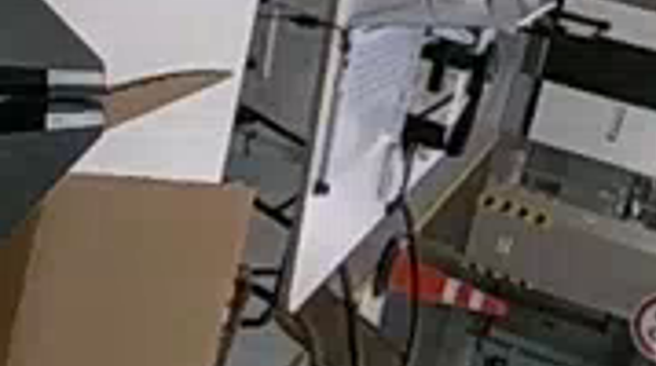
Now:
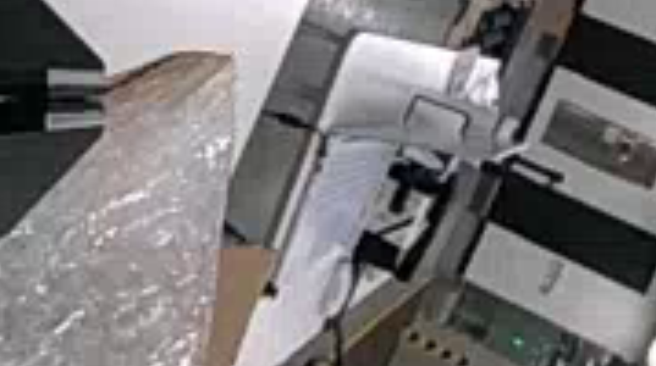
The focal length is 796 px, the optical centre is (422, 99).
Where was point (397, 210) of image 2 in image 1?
[436, 89]
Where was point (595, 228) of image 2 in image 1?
[652, 70]
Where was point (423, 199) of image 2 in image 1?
[459, 74]
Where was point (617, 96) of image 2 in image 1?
out of view
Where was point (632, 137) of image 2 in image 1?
out of view
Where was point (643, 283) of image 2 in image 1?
out of view
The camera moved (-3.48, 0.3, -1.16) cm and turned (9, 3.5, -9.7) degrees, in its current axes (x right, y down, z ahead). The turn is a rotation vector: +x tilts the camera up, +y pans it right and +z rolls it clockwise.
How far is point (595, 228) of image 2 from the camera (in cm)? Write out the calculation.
In image 1: (652, 70)
Lens distortion: small
With the camera's turn undone = (652, 70) rotated by (-9, -3.5, 9.7) degrees = (593, 229)
Parallax in x = 593 - 595 = -2 px, too small to triangulate
Depth by eye ≈ 996.0 cm
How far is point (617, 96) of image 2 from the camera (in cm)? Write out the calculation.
In image 1: out of view, so can't triangulate
Depth by eye ≈ 992.3 cm
